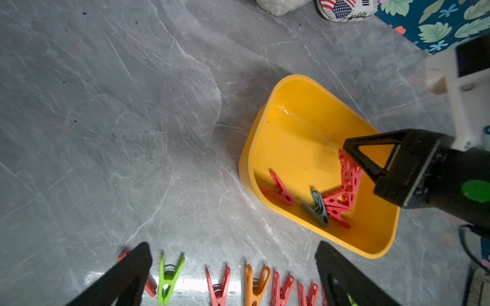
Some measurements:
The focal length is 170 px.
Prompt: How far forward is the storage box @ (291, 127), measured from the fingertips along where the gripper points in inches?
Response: 8.0

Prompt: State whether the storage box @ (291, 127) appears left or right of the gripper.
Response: right

